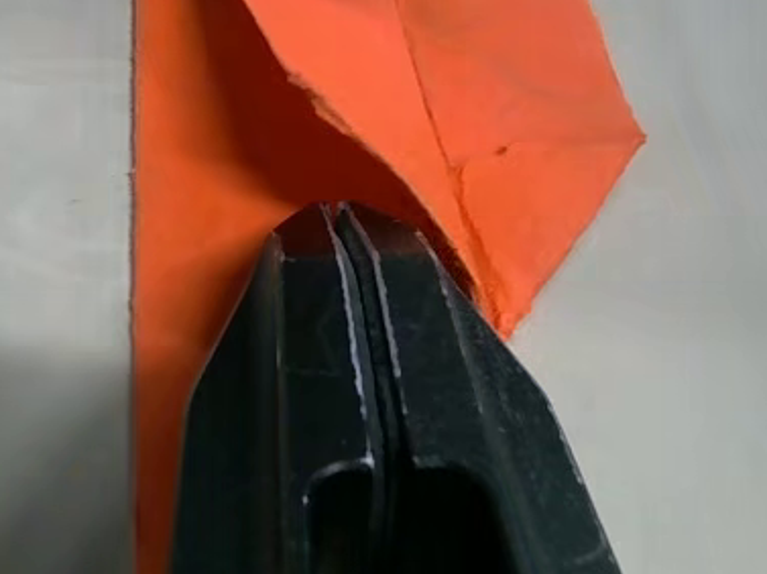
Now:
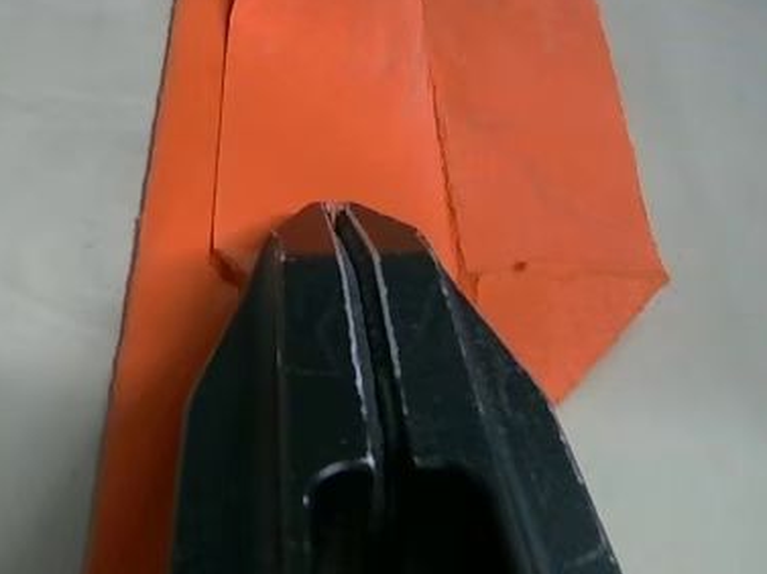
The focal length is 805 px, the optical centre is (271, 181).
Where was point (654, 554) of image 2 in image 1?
[635, 446]
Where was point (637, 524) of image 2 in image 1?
[618, 418]
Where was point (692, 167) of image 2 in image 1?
[683, 69]
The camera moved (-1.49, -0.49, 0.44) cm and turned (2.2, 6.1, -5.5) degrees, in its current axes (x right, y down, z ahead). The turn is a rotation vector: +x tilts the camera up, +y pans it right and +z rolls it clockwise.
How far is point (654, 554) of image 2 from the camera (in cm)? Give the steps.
Match in image 1: (635, 446)
Lens distortion: small
With the camera's turn undone = (635, 446) rotated by (-2.2, -6.1, 5.5) degrees = (513, 498)
Disparity in x = 513 − 654 = -141 px
Pixels from centre = 513 − 271 = 242 px
Depth = (focal length × move right − pixels from centre × move ahead) ÷ disparity = (805 × (-1.49) − 242 × 0.44) ÷ (-141) = (-1199.45 − 106.48) ÷ (-141) = -1305.93 ÷ (-141) = 9.3 cm
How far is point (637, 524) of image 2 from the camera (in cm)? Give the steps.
Match in image 1: (618, 418)
Lens distortion: small
With the camera's turn undone = (618, 418) rotated by (-2.2, -6.1, 5.5) degrees = (499, 470)
Disparity in x = 499 − 637 = -138 px
Pixels from centre = 499 − 271 = 228 px
Depth = (focal length × move right − pixels from centre × move ahead) ÷ disparity = (805 × (-1.49) − 228 × 0.44) ÷ (-138) = (-1199.45 − 100.32) ÷ (-138) = -1299.77 ÷ (-138) = 9.4 cm
